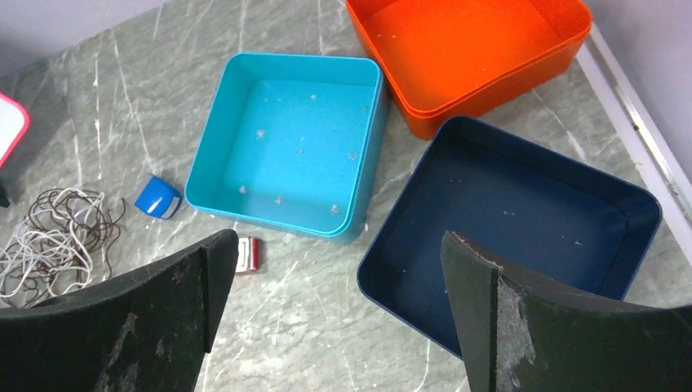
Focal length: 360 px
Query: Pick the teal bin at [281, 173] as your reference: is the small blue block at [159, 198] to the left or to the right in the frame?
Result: Left.
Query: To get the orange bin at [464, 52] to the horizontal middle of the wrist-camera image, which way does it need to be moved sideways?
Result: Left.
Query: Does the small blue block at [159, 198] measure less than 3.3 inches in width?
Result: Yes.
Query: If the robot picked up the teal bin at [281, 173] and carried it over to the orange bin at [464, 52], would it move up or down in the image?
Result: Up.
